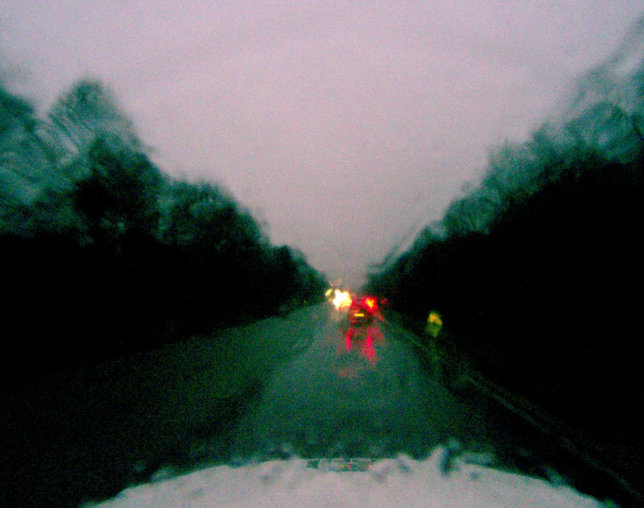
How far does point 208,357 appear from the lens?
1068 cm

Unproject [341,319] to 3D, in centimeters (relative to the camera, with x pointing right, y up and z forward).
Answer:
(91, -352, 2268)

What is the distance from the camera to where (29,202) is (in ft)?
52.1

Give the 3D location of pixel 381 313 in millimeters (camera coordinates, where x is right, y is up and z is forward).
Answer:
(3012, -3234, 22688)

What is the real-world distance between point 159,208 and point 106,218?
16.0ft

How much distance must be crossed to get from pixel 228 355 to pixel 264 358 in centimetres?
114

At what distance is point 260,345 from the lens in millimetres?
12572

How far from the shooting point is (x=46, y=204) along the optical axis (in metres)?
16.0

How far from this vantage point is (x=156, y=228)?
25.7m

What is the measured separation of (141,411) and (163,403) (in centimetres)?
38

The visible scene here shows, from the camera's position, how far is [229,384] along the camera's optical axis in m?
7.29

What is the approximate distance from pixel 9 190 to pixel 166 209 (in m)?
13.2

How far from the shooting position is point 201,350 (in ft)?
39.4

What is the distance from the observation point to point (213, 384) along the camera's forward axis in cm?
742

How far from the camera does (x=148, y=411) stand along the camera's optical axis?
5815 mm

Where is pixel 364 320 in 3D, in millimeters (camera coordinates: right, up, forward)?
(2139, -3573, 22673)

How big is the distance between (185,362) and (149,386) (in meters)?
2.69
